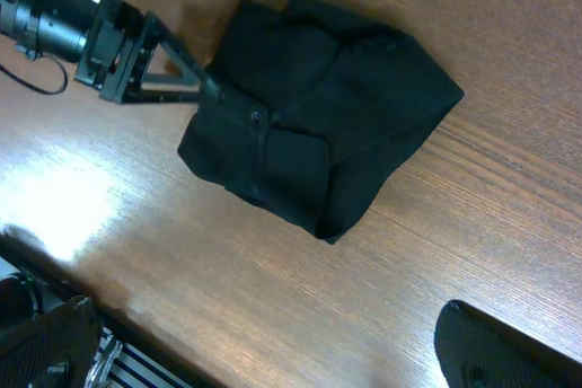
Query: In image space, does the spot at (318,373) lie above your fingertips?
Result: no
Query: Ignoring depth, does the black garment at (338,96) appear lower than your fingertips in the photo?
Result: no
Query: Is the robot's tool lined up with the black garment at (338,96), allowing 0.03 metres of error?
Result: no
